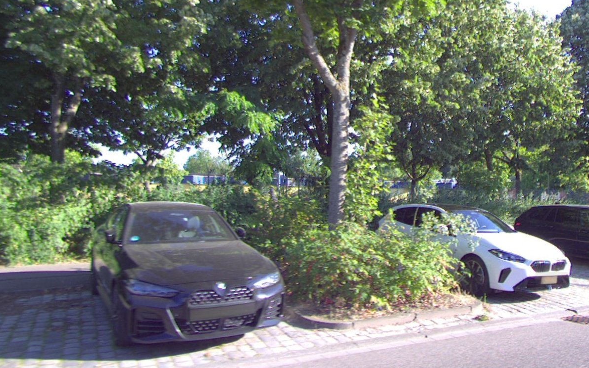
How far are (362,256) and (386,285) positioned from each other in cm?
53

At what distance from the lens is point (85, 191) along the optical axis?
492 inches

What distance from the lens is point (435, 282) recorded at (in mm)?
7218

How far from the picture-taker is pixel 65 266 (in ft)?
32.8

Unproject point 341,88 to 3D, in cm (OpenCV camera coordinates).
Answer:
(81, -155, 831)

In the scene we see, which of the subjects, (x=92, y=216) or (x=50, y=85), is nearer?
(x=92, y=216)

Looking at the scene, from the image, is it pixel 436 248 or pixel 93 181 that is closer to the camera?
pixel 436 248

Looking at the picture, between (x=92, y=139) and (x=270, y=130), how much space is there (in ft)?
37.6

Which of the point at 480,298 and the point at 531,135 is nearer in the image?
the point at 480,298

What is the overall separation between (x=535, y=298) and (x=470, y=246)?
6.01 ft

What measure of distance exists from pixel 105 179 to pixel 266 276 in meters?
8.10

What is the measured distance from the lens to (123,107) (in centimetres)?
1828

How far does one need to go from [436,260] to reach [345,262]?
1.43m

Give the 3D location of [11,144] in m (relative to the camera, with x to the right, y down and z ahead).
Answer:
(-8.32, -1.10, 15.43)

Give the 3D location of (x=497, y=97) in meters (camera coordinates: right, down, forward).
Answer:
(7.30, -3.01, 16.98)

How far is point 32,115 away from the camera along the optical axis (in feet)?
58.4

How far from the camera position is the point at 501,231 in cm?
851

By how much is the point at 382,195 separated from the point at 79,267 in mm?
8636

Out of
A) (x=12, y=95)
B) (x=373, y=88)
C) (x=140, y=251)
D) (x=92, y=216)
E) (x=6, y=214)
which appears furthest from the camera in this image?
(x=12, y=95)

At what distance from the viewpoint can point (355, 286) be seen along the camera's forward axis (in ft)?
23.9

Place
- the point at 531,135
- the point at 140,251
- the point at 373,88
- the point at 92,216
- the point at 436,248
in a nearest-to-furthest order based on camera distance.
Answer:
1. the point at 140,251
2. the point at 436,248
3. the point at 373,88
4. the point at 92,216
5. the point at 531,135

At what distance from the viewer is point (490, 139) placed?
19380 mm

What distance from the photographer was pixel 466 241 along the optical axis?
324 inches
